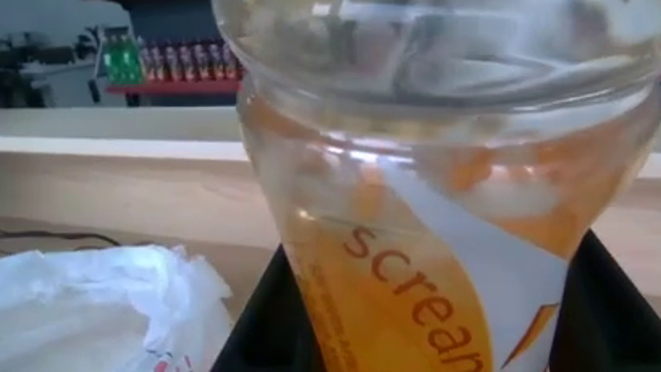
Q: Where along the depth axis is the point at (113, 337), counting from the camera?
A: ~46.5 cm
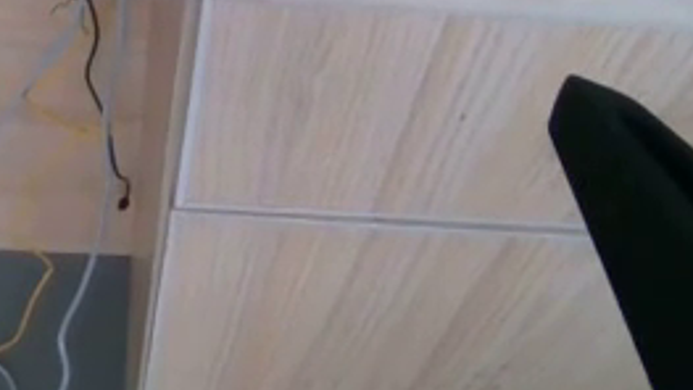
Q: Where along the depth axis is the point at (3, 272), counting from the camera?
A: ~117.2 cm
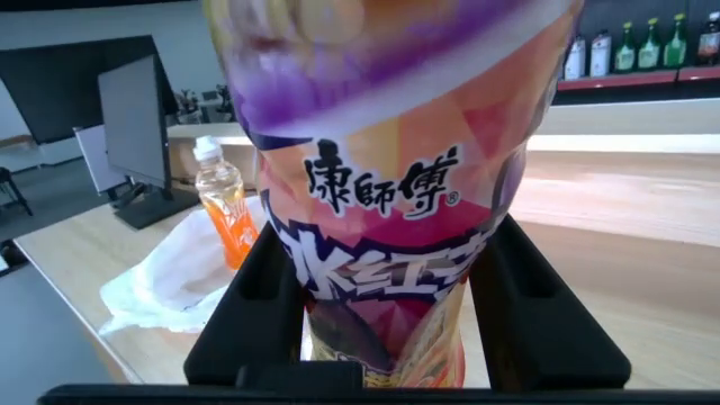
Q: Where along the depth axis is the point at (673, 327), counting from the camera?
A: ~34.5 cm
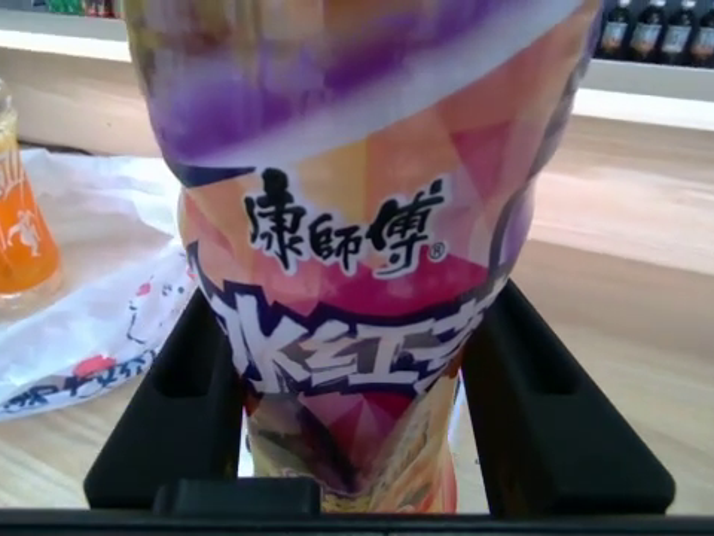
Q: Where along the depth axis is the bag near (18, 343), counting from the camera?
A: ~26.3 cm
